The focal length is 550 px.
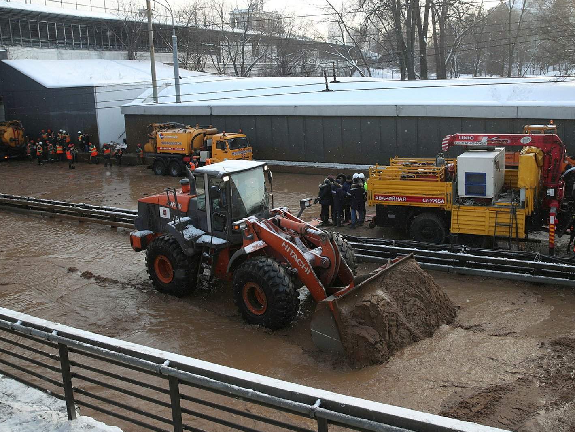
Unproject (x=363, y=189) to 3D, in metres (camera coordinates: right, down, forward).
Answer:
(2.01, -0.71, 14.34)

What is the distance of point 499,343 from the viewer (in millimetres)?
7319

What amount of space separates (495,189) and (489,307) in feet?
12.6

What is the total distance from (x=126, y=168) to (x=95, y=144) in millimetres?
5099

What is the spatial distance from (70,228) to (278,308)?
10.2 m

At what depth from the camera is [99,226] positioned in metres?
16.1

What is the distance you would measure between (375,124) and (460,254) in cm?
1240

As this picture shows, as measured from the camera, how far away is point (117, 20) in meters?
47.3

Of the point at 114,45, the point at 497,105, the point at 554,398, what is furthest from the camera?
the point at 114,45

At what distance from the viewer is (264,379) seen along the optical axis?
3.27 meters

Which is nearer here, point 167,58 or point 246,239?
point 246,239

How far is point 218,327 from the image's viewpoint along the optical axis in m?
8.68

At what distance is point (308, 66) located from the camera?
52.4m

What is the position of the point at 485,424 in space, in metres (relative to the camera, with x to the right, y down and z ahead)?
(2.07, 2.17, 5.59)

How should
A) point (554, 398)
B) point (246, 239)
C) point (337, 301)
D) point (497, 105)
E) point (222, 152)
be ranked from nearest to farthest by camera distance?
1. point (554, 398)
2. point (337, 301)
3. point (246, 239)
4. point (497, 105)
5. point (222, 152)

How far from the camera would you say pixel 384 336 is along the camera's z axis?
23.1 feet

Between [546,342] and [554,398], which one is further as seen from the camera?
[546,342]

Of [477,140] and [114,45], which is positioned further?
[114,45]

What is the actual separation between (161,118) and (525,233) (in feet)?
71.5

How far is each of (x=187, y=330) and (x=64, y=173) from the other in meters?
21.0

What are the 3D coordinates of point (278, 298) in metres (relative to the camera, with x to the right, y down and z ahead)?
(-0.13, 1.17, 7.83)

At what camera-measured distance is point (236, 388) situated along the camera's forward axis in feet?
10.8

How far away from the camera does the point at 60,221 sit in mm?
17028
